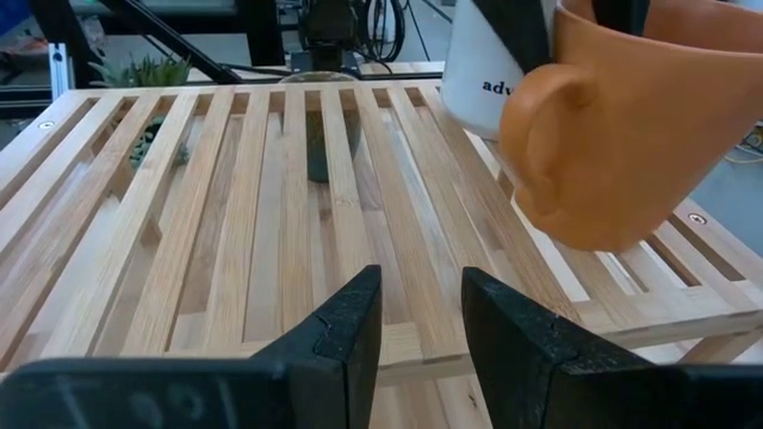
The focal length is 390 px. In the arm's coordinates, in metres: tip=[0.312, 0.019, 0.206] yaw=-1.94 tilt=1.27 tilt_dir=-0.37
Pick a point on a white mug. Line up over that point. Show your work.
White mug: pixel (483, 64)
Going straight down, the gripper lands at: (407, 391)
Offset right in the picture: about 0.051 m
Offset up in the picture: about 0.163 m
Picture right, in the arm's axes = (cos(yaw), sin(yaw)) = (cos(-1.94), sin(-1.94)) = (-0.361, -0.933)
Picture up, in the arm's axes = (-sin(yaw), cos(yaw)) = (0.933, -0.361)
Move = offset right * picture right + offset up * picture up = 0.051 * (-0.361, -0.933) + 0.163 * (0.933, -0.361) = (0.134, -0.106) m
Goal = tip + move = (0.312, 0.019) + (0.134, -0.106) = (0.446, -0.087) m
Length of the move = sqrt(0.134^2 + (-0.106)^2) = 0.171 m
Already lined up (within 0.02 m)? 0.171 >= 0.02, so no
